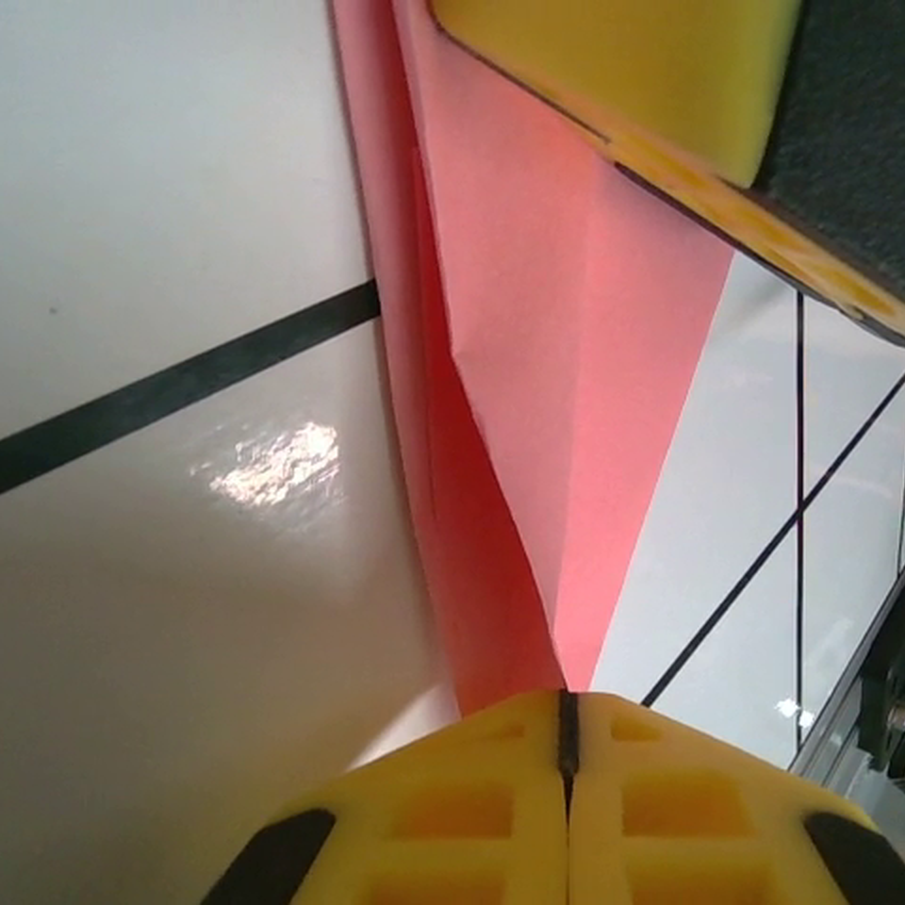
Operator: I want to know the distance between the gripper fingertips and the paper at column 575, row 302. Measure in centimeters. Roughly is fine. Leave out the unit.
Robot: 6
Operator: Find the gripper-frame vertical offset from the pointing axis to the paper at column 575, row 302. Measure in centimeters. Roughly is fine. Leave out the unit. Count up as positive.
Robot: 4
